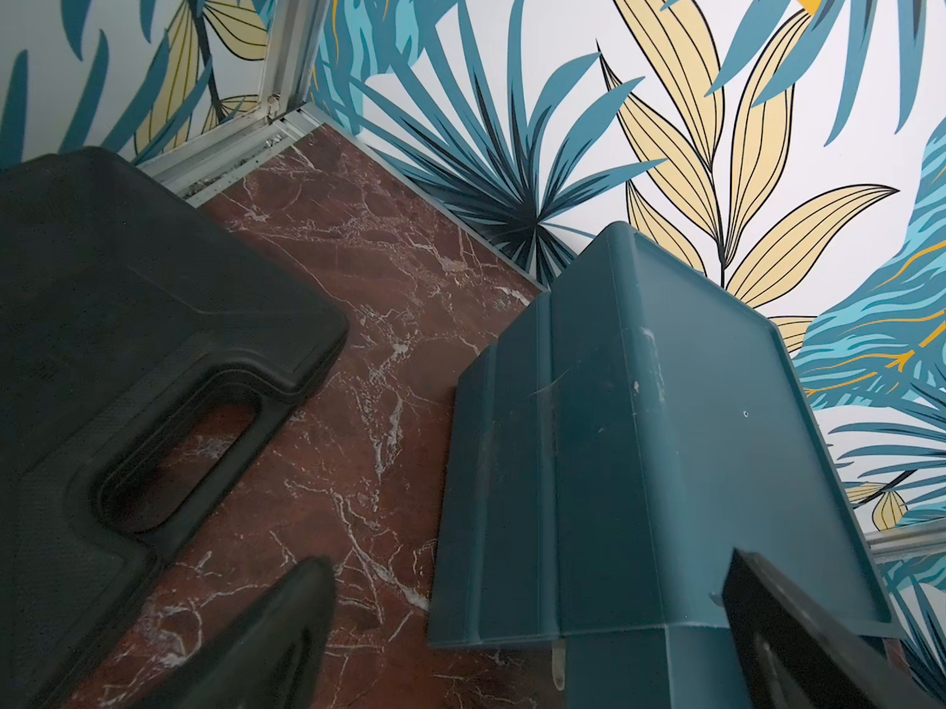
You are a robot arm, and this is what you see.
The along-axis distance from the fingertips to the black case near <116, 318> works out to 13.9 centimetres.
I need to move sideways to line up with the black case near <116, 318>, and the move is 22.1 centimetres left.
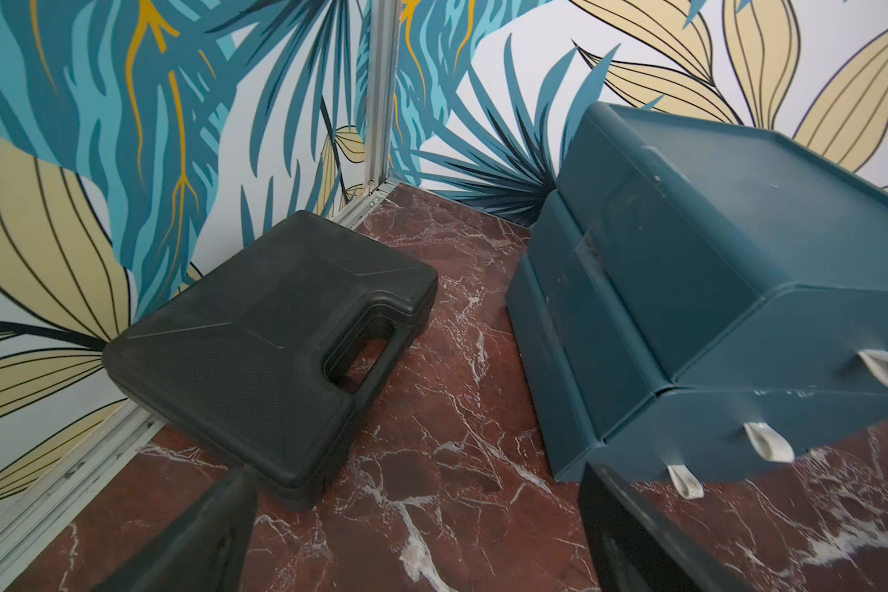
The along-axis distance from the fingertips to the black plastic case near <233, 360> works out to 14.3 centimetres.
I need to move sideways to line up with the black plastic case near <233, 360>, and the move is 13.8 centimetres left.
